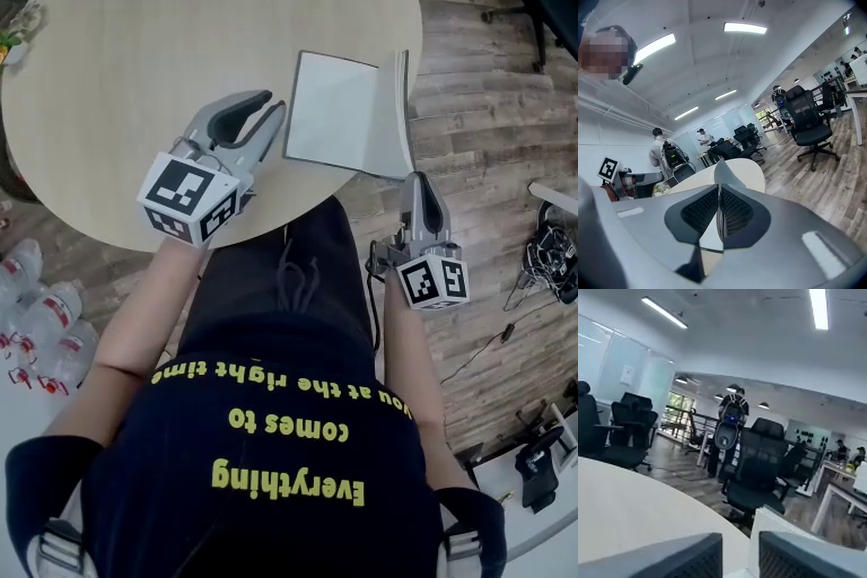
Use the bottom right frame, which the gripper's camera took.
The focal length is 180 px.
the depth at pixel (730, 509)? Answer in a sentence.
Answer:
In this image, the depth of pixel (730, 509) is roughly 213 cm.
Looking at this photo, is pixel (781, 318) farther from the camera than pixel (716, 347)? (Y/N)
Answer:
N
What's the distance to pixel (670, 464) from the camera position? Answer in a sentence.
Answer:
The camera depth at pixel (670, 464) is 317 cm.
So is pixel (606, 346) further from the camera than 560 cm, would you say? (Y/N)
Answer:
N
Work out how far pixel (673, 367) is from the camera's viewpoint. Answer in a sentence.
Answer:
Seen from the camera, pixel (673, 367) lies at a depth of 545 cm.
